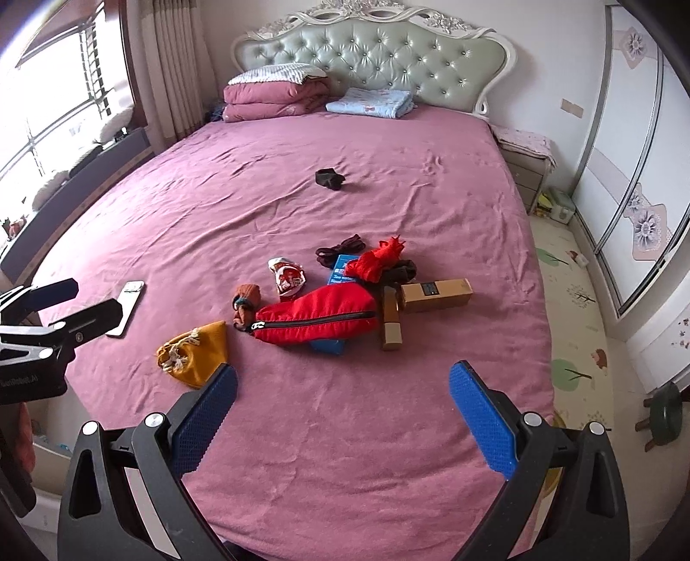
The 3D distance between the play mat at <569, 311> and the crumpled red-and-white snack wrapper at <288, 278> comes to 54.6 in.
When the play mat at <569, 311> and the surface at <198, 219> are compared by camera distance, the farther is the play mat at <569, 311>.
From the viewpoint of this photo, the red zip pouch at <317, 316> is 15.0 in away.
The surface at <349, 274> appears at a camera distance of 16.6 in.
The mustard drawstring bag at <196, 358> has a depth from the camera of 14.2 in.
As far as I can tell, the surface at <362, 110> is 49.1 in from the camera.
distance from the surface at <349, 274> to the red zip pouch at <317, 316> is roughly 3.5 in
